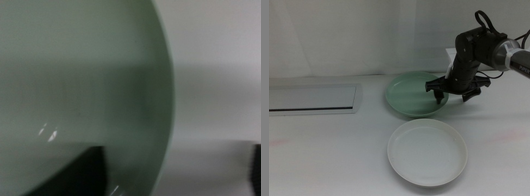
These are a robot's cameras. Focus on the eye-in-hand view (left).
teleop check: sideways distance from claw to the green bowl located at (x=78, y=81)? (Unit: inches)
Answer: Left: 2.1 inches
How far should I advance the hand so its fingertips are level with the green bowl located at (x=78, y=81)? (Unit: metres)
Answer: 0.019 metres
